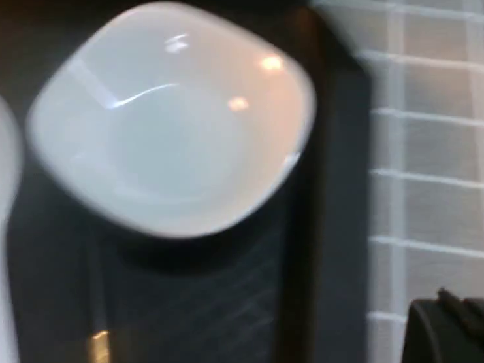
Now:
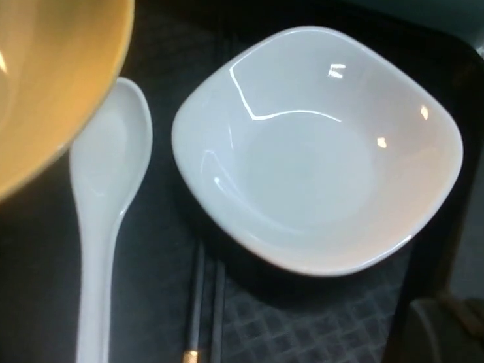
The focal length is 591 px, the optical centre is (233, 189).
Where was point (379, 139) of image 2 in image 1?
[236, 101]
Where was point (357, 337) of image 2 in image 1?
[252, 286]
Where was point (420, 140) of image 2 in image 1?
[275, 92]
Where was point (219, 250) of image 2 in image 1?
[108, 234]
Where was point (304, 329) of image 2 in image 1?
[202, 290]
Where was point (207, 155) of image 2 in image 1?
[75, 146]
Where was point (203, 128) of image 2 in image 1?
[66, 121]
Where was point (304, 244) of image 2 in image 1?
[184, 211]
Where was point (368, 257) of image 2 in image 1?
[241, 209]
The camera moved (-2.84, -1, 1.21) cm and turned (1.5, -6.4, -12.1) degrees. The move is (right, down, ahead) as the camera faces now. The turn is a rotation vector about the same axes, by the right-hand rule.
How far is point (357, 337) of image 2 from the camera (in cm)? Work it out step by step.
In image 1: (252, 286)
Lens distortion: small
Corrected for the turn = (252, 286) rotated by (-1.5, 6.4, 12.1) degrees = (296, 312)
Parallax in x = 296 − 357 = -61 px
Pixels from centre = 296 − 233 = 63 px
Depth = (focal length × move right − pixels from centre × move ahead) ÷ parallax = (591 × (-2.84) − 63 × 1.21) ÷ (-61) = (-1678.44 − 76.23) ÷ (-61) = -1754.67 ÷ (-61) = 28.8 cm
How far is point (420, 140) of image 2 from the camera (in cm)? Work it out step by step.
In image 1: (275, 92)
Lens distortion: small
Corrected for the turn = (275, 92) rotated by (-1.5, 6.4, 12.1) degrees = (360, 124)
Parallax in x = 360 − 420 = -60 px
Pixels from centre = 360 − 233 = 127 px
Depth = (focal length × move right − pixels from centre × move ahead) ÷ parallax = (591 × (-2.84) − 127 × 1.21) ÷ (-60) = (-1678.44 − 153.67) ÷ (-60) = -1832.11 ÷ (-60) = 30.5 cm
